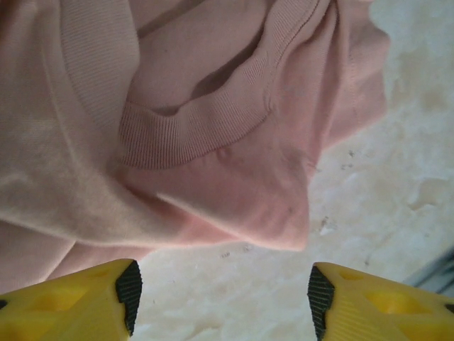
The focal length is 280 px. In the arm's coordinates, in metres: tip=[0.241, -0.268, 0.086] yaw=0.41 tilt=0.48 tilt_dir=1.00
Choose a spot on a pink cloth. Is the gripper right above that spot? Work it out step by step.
Pink cloth: pixel (172, 123)
Spot straight below the gripper: (191, 233)
Offset right in the image ≈ -0.009 m
Offset up in the image ≈ 0.049 m
Image right, in the arm's axes = (cos(yaw), sin(yaw)) = (cos(0.41), sin(0.41)) = (0.917, 0.399)
Image up, in the arm's axes = (-sin(yaw), cos(yaw)) = (-0.399, 0.917)
Move = offset right × image right + offset up × image up = -0.009 × (0.917, 0.399) + 0.049 × (-0.399, 0.917) = (-0.028, 0.041) m
Goal = tip + move = (0.241, -0.268) + (-0.028, 0.041) = (0.213, -0.227) m
Distance to move = √((-0.028)² + 0.041²) = 0.050 m
Lined up (within 0.02 m)? 0.050 ≥ 0.02, so no
